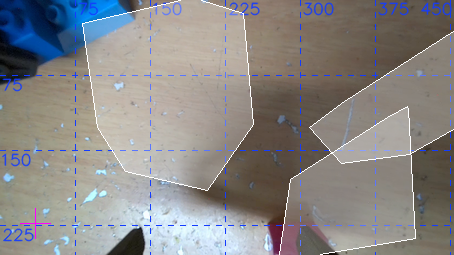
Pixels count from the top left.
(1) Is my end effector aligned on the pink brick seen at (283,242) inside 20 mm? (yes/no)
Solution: No
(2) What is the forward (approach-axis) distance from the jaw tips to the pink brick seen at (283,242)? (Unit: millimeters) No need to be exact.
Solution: 6
